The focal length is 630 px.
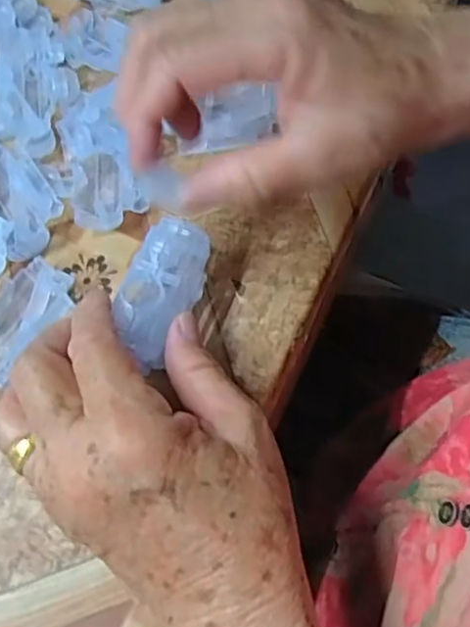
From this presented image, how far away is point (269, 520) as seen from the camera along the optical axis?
0.724 ft

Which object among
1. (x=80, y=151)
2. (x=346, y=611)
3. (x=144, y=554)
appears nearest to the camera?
(x=144, y=554)

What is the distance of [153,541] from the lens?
0.214 metres

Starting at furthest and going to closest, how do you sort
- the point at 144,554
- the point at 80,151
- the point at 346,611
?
the point at 346,611 > the point at 80,151 > the point at 144,554

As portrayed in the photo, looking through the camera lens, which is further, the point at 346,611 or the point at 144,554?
the point at 346,611

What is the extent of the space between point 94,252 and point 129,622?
167mm

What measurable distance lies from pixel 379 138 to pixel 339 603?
24.7 centimetres

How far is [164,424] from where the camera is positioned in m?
0.212

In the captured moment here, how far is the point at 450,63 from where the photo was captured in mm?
242

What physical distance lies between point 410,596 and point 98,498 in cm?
14.7

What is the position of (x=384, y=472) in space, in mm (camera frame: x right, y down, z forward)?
(84, 90, 372)

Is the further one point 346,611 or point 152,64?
point 346,611

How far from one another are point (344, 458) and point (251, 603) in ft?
0.748

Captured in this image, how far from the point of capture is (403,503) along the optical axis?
312 millimetres

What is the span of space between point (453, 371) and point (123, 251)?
239mm

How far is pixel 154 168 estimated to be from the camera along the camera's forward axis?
0.238 meters

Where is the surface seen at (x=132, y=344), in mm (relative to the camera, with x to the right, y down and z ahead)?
(-43, 12, 258)

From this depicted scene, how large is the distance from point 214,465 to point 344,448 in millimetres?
233

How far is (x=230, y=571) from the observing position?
0.213 metres

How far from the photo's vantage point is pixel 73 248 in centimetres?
31.4

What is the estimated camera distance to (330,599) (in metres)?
0.354

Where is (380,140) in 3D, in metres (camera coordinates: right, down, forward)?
(0.053, -0.065, 0.239)
